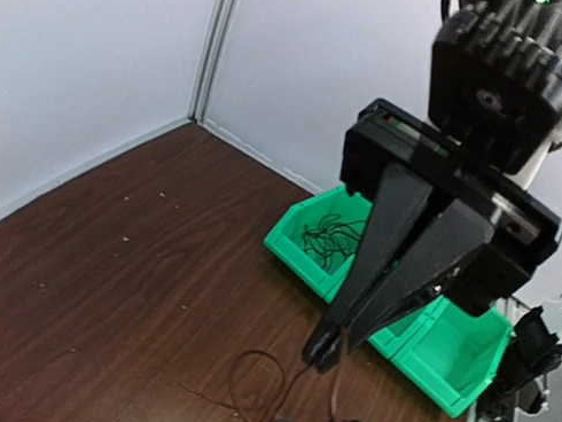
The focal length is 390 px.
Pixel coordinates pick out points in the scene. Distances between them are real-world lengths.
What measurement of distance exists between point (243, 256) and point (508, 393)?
45.7 cm

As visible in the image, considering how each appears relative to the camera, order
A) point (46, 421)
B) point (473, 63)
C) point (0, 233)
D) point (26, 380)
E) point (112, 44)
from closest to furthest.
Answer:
1. point (473, 63)
2. point (46, 421)
3. point (26, 380)
4. point (0, 233)
5. point (112, 44)

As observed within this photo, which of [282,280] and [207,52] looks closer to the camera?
[282,280]

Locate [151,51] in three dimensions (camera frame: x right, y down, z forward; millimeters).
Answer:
(-229, -281, 617)

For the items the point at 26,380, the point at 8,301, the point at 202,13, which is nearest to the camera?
the point at 26,380

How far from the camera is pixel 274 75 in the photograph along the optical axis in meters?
0.723

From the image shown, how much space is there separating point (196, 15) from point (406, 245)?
675 mm

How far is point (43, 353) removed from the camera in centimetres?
35.5

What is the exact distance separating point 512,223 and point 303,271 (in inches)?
15.65

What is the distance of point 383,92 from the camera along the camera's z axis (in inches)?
24.96

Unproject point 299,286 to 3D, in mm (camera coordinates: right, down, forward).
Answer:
(27, 108, 546)

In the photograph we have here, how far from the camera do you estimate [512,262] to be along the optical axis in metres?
0.143

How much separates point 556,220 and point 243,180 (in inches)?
23.51

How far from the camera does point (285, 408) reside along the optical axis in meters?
0.398

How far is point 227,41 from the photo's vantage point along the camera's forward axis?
2.429 feet

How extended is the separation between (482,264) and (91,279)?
1.468 feet

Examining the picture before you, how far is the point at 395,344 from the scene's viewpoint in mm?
455

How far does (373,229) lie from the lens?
0.138m

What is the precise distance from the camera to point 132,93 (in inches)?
25.05

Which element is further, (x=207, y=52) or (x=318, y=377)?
(x=207, y=52)

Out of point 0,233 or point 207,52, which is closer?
point 0,233

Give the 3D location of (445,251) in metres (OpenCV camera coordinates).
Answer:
(0.058, 0.014, 0.128)

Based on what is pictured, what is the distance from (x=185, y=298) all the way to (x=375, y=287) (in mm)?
385
